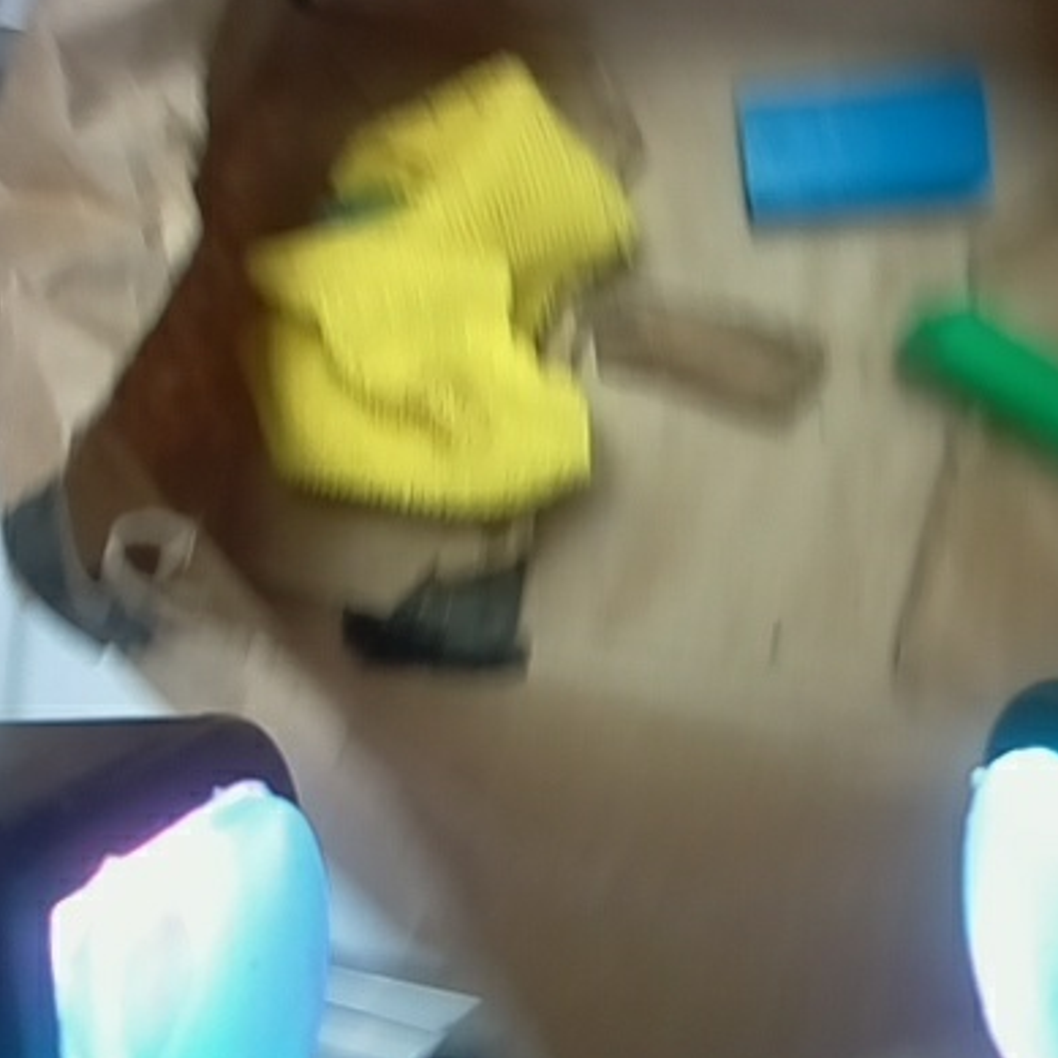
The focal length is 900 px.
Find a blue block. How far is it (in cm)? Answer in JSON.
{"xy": [860, 145], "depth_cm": 22.0}
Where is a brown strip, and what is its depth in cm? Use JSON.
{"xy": [716, 360], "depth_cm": 22.7}
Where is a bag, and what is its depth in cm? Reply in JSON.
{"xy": [705, 577], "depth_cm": 23.7}
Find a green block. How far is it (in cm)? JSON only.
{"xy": [1029, 393], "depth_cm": 20.3}
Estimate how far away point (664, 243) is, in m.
0.236
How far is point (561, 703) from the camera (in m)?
0.235
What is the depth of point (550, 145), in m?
0.200
